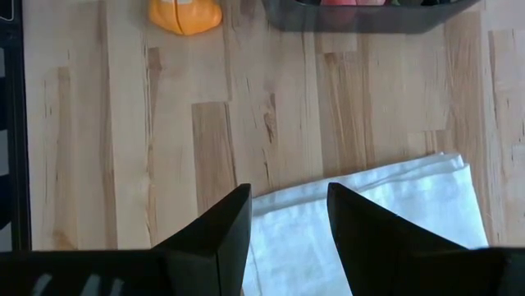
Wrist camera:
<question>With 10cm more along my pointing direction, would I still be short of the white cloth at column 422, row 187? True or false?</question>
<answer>True.</answer>
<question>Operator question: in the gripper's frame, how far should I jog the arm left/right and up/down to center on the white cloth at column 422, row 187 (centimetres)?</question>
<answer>Right: 13.6cm, then down: 6.8cm.</answer>
